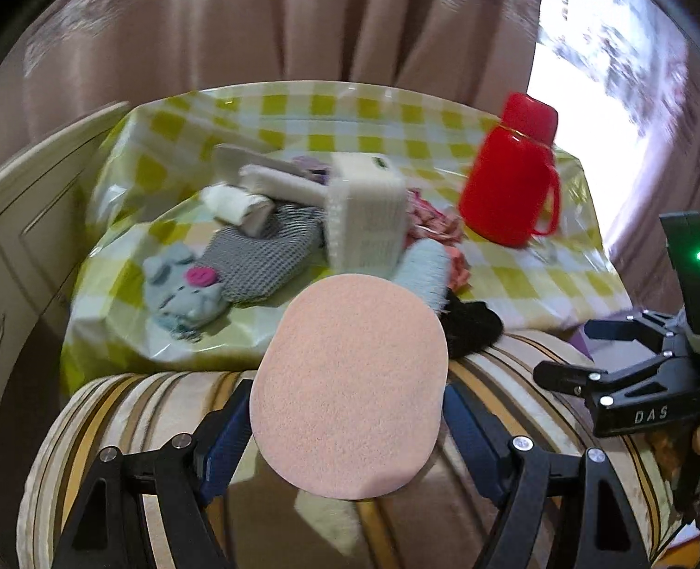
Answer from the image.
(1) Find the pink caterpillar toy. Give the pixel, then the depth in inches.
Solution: Pink caterpillar toy not found.
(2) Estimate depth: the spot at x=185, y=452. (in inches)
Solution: 2.4 in.
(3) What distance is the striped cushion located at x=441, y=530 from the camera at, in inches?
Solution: 3.1 in.
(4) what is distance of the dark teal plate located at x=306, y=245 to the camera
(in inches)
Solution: No dark teal plate in this image.
